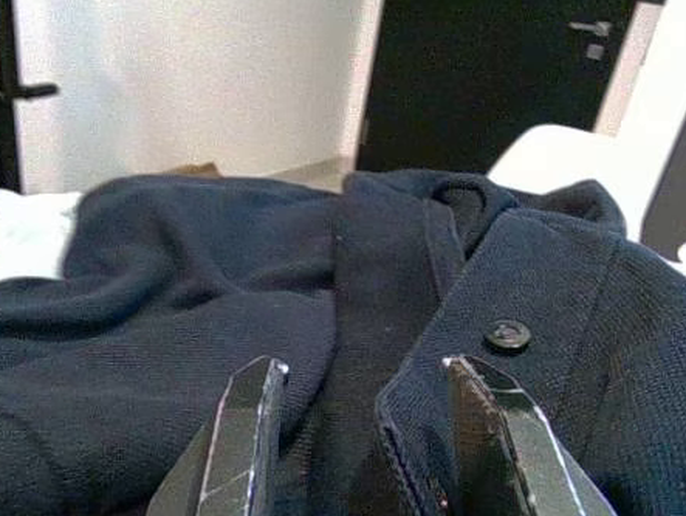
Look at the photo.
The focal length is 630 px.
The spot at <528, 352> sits 133 mm from the camera.
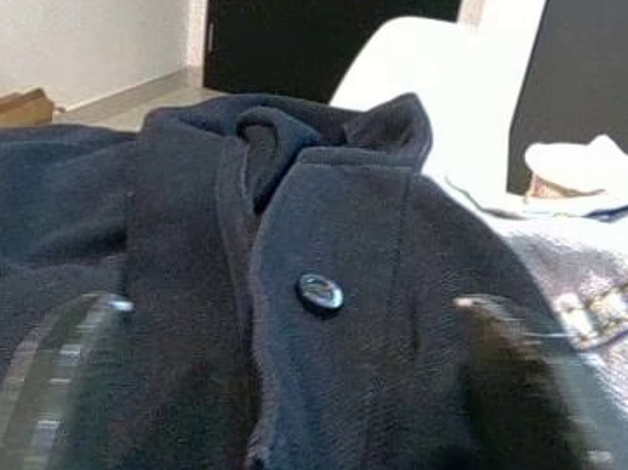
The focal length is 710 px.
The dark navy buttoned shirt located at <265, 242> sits 132 mm from the camera.
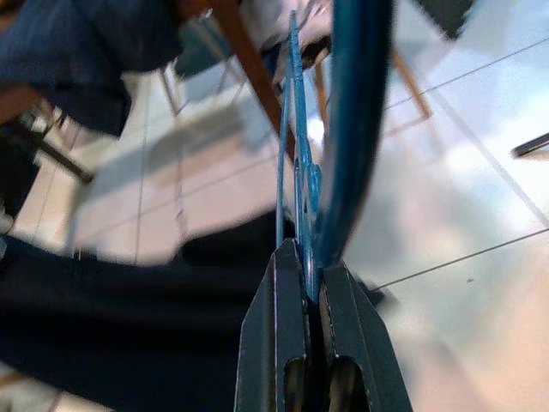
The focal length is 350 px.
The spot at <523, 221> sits 829 mm from the camera.
